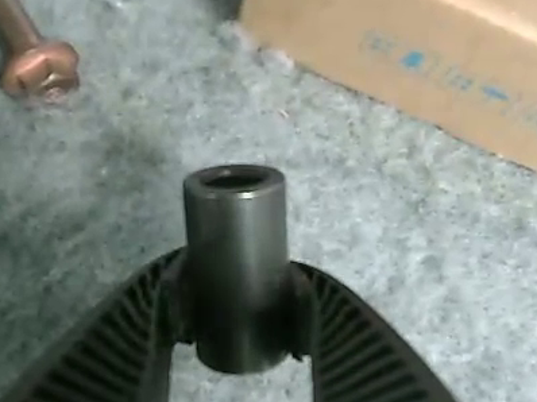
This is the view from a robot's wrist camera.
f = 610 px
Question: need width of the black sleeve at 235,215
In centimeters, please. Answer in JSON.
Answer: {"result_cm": 2.2}

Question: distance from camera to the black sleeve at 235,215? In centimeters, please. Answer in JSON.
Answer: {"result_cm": 10.8}

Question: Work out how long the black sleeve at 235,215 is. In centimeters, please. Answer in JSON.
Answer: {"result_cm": 3.9}

